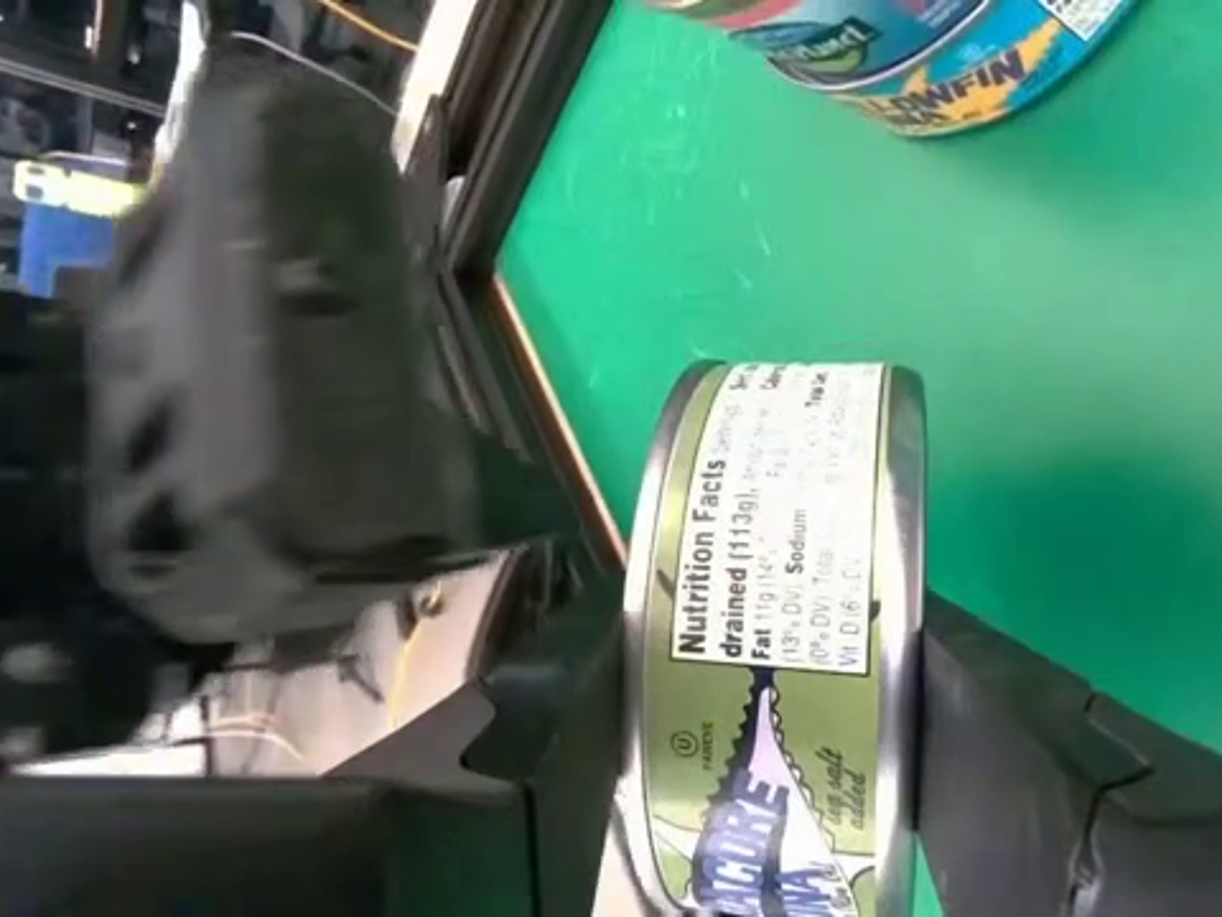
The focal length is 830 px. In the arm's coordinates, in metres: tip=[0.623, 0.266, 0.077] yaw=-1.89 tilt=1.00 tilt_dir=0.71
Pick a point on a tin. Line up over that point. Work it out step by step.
Tin: pixel (772, 640)
Spot straight below the gripper: (1077, 590)
Offset right in the picture ≈ 0.016 m, after correcting for the viewing angle (in raw pixels, the point is left of the landing spot)
Offset up in the picture ≈ -0.002 m
Picture right, in the arm's axes = (cos(yaw), sin(yaw)) = (cos(-1.89), sin(-1.89)) = (-0.314, -0.949)
Picture up, in the arm's axes = (-sin(yaw), cos(yaw)) = (0.949, -0.314)
Move = offset right × picture right + offset up × picture up = 0.016 × (-0.314, -0.949) + (-0.002) × (0.949, -0.314) = (-0.007, -0.015) m
Goal = tip + move = (0.623, 0.266) + (-0.007, -0.015) = (0.616, 0.251) m
Distance to move = √((-0.007)² + (-0.015)²) = 0.017 m
Already lined up (within 0.02 m)? 0.017 < 0.02, so yes
